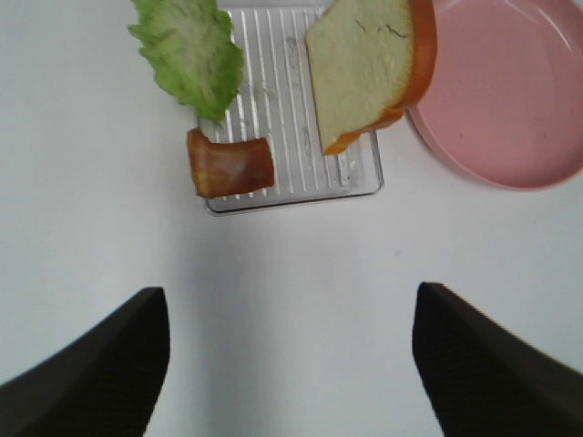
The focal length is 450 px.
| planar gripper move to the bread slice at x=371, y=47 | 2.2 inches right; 2.4 inches up |
